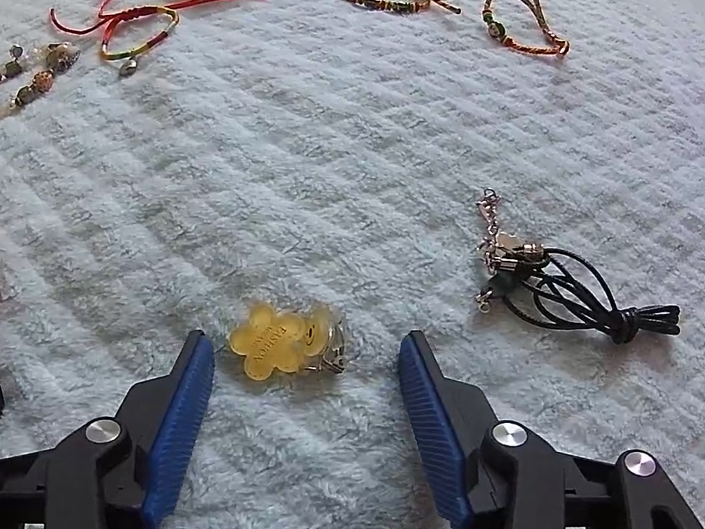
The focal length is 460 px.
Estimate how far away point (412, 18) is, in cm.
23.7
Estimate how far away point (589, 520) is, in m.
0.06
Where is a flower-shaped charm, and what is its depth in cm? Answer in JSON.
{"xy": [266, 338], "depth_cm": 12.1}
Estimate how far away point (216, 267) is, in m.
0.14
